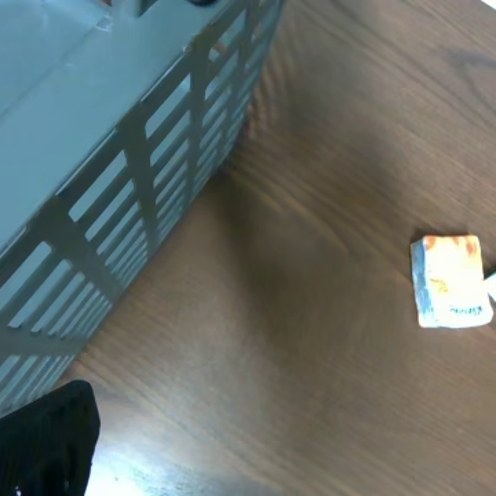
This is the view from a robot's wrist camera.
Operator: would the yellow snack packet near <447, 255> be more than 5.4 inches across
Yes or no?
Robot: No
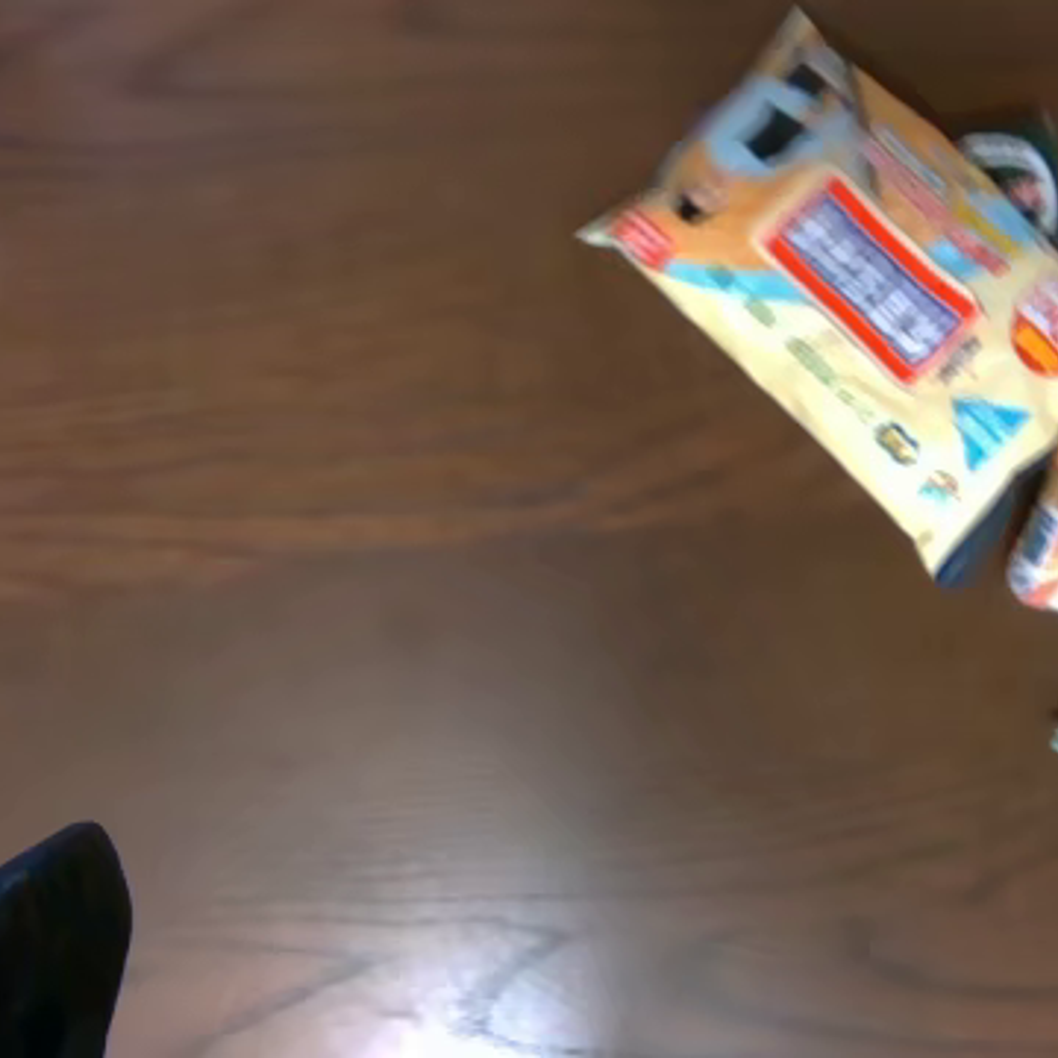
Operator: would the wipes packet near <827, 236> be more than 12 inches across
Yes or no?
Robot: No
